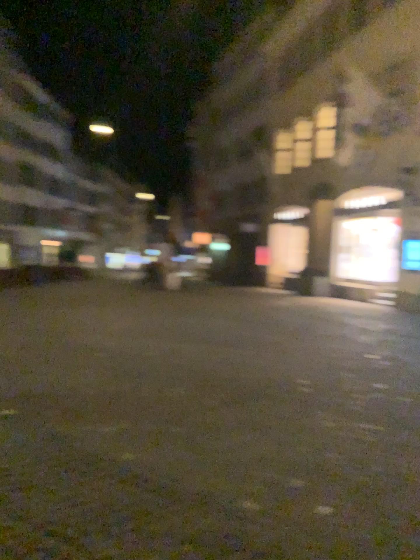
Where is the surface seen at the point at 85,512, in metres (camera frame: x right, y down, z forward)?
(-0.71, 1.37, 2.72)

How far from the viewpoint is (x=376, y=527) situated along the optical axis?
8.66ft

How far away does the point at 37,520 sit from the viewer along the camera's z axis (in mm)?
2639

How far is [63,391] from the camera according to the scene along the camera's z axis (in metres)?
4.80

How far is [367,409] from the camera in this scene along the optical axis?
449 centimetres

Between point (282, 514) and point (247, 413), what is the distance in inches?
63.1

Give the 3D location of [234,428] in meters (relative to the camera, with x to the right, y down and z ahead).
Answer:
(0.21, 1.30, 3.97)

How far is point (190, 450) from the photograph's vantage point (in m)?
3.54

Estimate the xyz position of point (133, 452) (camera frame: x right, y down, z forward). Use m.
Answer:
(-0.56, 1.32, 3.49)

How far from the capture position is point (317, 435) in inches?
152

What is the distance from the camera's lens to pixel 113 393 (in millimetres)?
4773

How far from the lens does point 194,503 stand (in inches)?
111

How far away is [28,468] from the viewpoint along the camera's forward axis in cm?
326

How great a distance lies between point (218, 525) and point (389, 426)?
6.84 ft
